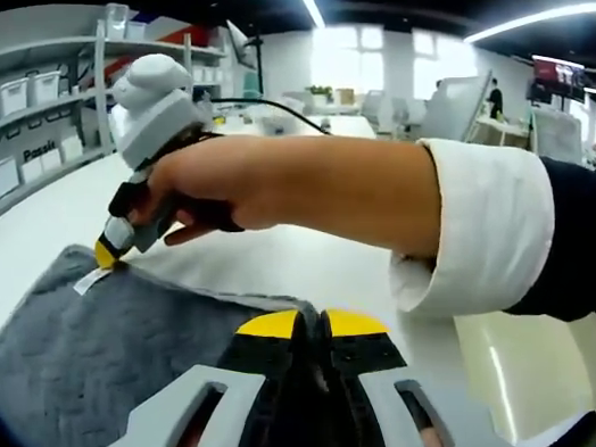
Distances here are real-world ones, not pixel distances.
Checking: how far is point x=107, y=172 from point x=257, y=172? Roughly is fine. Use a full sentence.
A straight line from point x=107, y=172 to point x=257, y=172 would be 73 cm long.
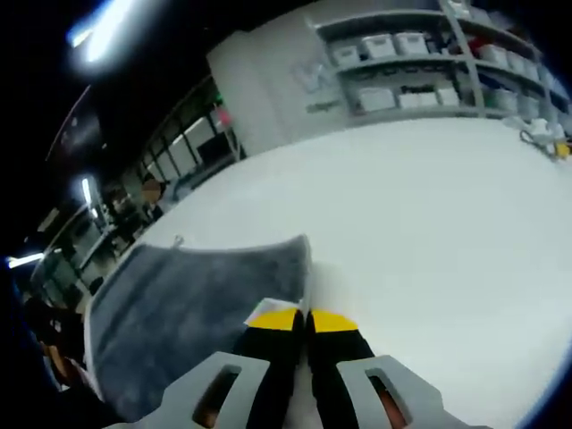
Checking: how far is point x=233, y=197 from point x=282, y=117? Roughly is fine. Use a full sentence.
A straight line from point x=233, y=197 to point x=282, y=117 would be 238 cm long.
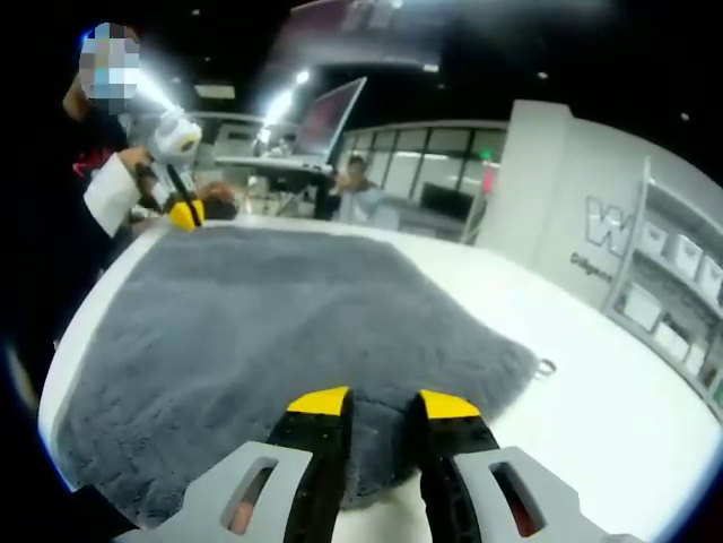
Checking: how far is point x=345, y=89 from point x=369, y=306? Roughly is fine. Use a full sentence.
A straight line from point x=345, y=89 to point x=369, y=306 would be 58 cm long.
